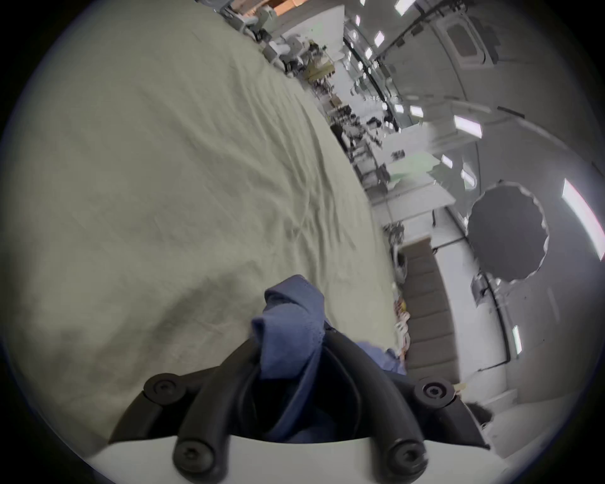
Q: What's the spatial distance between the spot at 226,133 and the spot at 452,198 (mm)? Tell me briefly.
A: It comes to 3434 mm.
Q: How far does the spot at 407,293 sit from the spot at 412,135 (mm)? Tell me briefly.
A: Approximately 6003 mm.
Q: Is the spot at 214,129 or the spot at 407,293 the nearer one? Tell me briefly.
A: Looks like the spot at 214,129.
